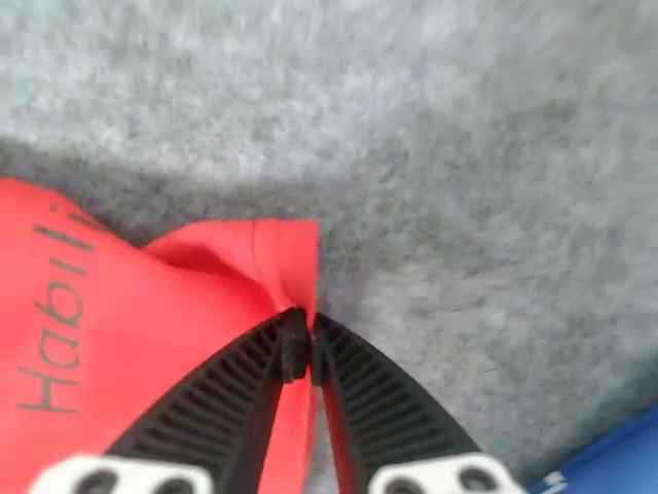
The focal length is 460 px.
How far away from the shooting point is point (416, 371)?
6.19 inches

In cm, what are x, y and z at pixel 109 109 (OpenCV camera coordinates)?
(-6.4, -3.9, 13.0)

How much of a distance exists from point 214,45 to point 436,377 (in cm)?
12.3

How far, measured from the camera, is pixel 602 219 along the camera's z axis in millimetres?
141

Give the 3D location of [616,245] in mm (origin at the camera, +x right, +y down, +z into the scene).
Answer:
(86, -1, 144)

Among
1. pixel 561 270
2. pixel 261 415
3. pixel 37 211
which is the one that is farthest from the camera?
pixel 561 270

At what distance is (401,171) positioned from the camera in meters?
0.136

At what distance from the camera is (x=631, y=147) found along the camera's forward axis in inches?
5.29

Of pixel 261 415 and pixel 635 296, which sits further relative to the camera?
pixel 635 296

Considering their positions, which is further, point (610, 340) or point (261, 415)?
point (610, 340)

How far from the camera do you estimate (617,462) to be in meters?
0.144

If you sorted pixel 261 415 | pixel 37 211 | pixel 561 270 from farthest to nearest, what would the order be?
1. pixel 561 270
2. pixel 37 211
3. pixel 261 415

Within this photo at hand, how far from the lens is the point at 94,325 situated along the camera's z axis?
5.11 inches

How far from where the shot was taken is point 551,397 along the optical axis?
161mm

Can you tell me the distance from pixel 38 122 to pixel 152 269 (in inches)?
2.10

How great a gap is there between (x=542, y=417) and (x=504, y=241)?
0.224 ft

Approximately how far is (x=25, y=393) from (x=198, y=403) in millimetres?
78

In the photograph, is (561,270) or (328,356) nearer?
(328,356)

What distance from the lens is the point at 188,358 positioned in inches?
5.38

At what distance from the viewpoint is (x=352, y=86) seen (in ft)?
0.423

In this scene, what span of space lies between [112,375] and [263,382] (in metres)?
0.061

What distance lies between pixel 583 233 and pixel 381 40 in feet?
0.273

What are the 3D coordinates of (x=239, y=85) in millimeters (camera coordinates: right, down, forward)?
(-28, -45, 129)
